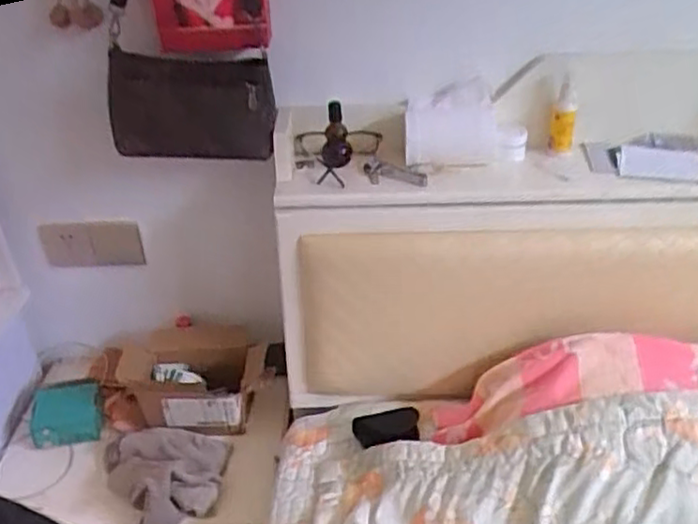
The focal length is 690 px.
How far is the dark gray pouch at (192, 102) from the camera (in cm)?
98.2
